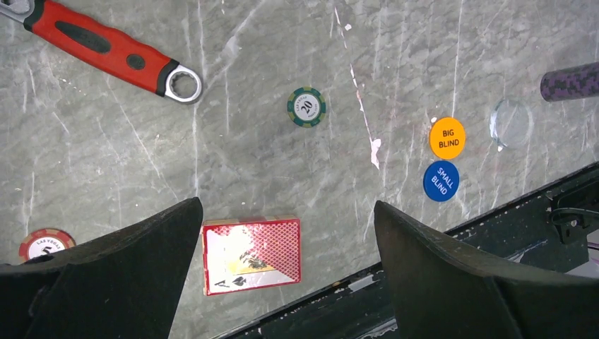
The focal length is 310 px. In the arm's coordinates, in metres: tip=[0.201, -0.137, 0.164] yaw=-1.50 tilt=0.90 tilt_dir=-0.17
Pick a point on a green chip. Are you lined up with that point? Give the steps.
Green chip: at (306, 105)
Going straight down, the gripper lands at: (245, 184)
Offset right in the picture ~ 0.060 m
Offset up in the picture ~ 0.080 m
Picture right, in the arm's axes = (cos(yaw), sin(yaw)) = (cos(-1.50), sin(-1.50)) = (0.071, -0.997)
Picture up, in the arm's axes = (-sin(yaw), cos(yaw)) = (0.997, 0.071)
Move = offset right * picture right + offset up * picture up = 0.060 * (0.071, -0.997) + 0.080 * (0.997, 0.071) = (0.084, -0.054) m
Target = tip + move = (0.201, -0.137) + (0.084, -0.054) = (0.285, -0.191) m
Length of the move = sqrt(0.084**2 + (-0.054)**2) = 0.100 m
Lined up (within 0.02 m)? 0.100 >= 0.02, so no
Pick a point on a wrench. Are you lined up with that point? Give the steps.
Wrench: at (92, 42)
Going straight down, the gripper lands at: (245, 184)
Offset right in the picture ~ -0.125 m
Offset up in the picture ~ 0.116 m
Picture right, in the arm's axes = (cos(yaw), sin(yaw)) = (cos(-1.50), sin(-1.50)) = (0.071, -0.997)
Picture up, in the arm's axes = (-sin(yaw), cos(yaw)) = (0.997, 0.071)
Move = offset right * picture right + offset up * picture up = -0.125 * (0.071, -0.997) + 0.116 * (0.997, 0.071) = (0.107, 0.133) m
Target = tip + move = (0.201, -0.137) + (0.107, 0.133) = (0.308, -0.004) m
Length of the move = sqrt(0.107**2 + 0.133**2) = 0.171 m
Lined up (within 0.02 m)? 0.171 >= 0.02, so no
